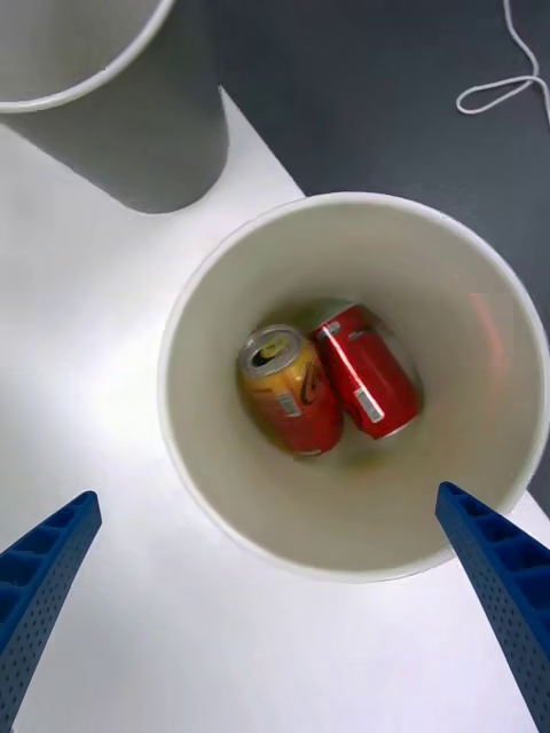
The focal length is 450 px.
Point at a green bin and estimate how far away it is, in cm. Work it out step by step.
Location: (194, 459)
Opposite edges: (354, 194), (354, 581)
Size in pixels = 581 - 194 = 387 px
Physical size ≈ 21.0 cm
Depth = focal length × physical size / size in pixels = 450 × 21.0 / 387 = 24.4 cm
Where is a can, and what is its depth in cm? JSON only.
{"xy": [288, 392], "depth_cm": 35.8}
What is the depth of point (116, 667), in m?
0.478
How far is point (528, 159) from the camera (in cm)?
109.9
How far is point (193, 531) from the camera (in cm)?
48.4
